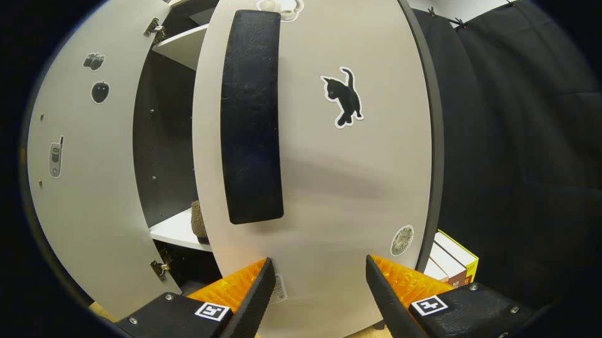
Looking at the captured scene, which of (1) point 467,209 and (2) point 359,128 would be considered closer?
(2) point 359,128

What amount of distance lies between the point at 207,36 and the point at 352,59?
12.8cm

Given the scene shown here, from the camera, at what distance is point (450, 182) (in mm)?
582

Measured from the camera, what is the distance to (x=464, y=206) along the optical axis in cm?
57.5

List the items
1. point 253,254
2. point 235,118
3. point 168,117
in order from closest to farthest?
point 235,118, point 253,254, point 168,117

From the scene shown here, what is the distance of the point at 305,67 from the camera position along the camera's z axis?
140mm

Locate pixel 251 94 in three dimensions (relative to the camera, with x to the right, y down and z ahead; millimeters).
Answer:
(-31, -52, 113)

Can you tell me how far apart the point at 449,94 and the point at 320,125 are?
0.731m

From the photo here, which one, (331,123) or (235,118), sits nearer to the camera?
(235,118)

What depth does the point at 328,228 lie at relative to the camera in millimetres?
154

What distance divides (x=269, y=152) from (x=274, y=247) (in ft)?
0.275

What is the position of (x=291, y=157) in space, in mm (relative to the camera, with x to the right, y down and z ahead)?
(-7, -9, 143)

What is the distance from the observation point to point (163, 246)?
33.2 cm

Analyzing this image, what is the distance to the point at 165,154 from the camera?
0.390 metres

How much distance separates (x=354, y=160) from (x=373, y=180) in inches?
1.08

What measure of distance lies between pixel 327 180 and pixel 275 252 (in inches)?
3.03

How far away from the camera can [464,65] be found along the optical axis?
513 mm

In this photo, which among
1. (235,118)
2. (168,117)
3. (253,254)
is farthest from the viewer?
(168,117)

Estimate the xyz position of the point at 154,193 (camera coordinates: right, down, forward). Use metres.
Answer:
(-0.319, 0.061, 0.347)

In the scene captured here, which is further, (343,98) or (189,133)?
(189,133)

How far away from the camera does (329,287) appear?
15.9 cm

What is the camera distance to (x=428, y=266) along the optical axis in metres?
0.254

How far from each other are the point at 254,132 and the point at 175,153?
42.6cm
